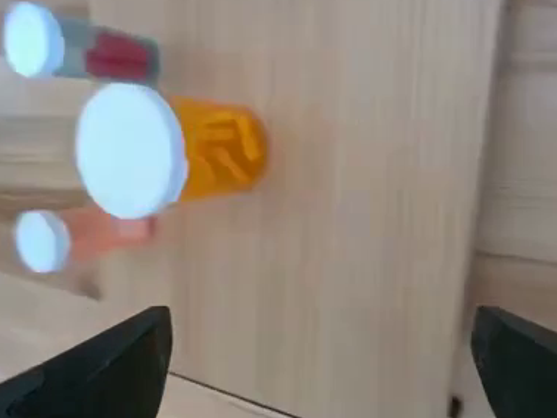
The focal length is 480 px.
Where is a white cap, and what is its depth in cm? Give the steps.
Pixel: (130, 137)
Endpoints: (119, 84), (140, 216)
Apparent size = sqrt((140 - 119)**2 + (216 - 84)**2) = 134 px
Actual size ~ 4.5 cm
Distance from the camera = focal length * actual size / apparent size = 480 * 4.5 / 134 = 16.1 cm
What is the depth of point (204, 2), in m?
0.217
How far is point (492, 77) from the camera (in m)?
0.168
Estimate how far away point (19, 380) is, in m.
0.069
